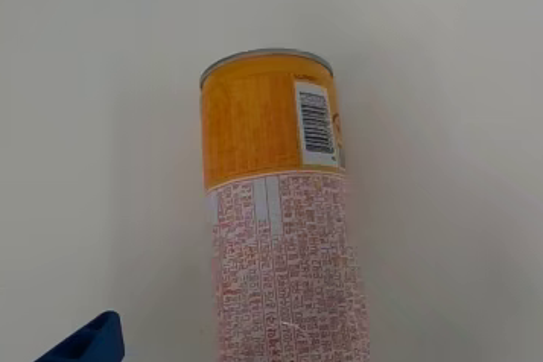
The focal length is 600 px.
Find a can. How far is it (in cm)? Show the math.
Pixel: (282, 256)
Opposite edges: (213, 262), (353, 251)
Span in pixels = sqrt((353 - 213)**2 + (262 - 251)**2) = 140 px
Physical span ~ 4.6 cm
Depth = focal length * physical span / span in pixels = 600 * 4.6 / 140 = 19.7 cm
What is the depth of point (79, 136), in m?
0.258
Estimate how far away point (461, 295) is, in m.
0.231
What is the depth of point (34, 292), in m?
0.236
